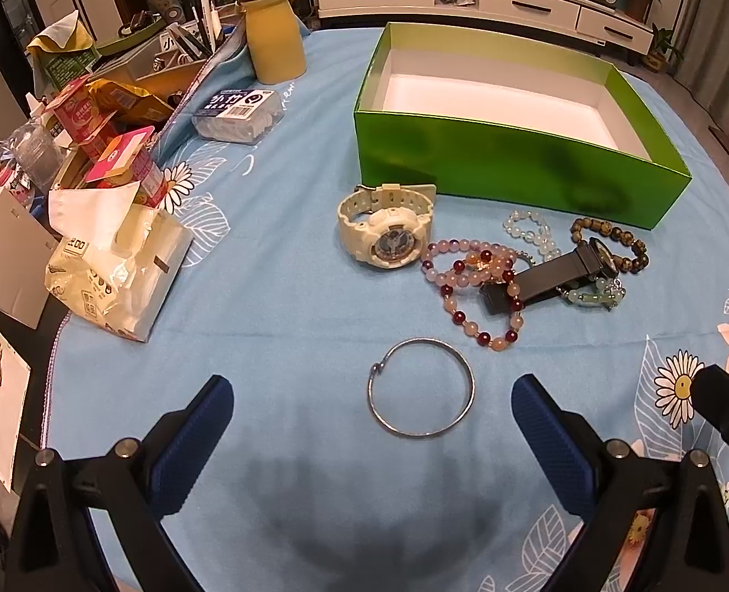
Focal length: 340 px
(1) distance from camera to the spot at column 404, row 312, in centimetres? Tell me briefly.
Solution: Depth: 21.3 cm.
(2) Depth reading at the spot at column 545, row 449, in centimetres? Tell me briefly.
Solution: Somewhere near 8.1 cm.
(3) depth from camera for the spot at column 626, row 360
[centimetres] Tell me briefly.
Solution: About 18.2 cm.
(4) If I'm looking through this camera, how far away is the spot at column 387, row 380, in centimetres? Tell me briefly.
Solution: Around 19.4 cm.
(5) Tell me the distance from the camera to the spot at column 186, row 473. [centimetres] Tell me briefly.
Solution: 7.4 cm or so.
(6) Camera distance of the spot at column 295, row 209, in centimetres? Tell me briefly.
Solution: Maybe 25.6 cm.
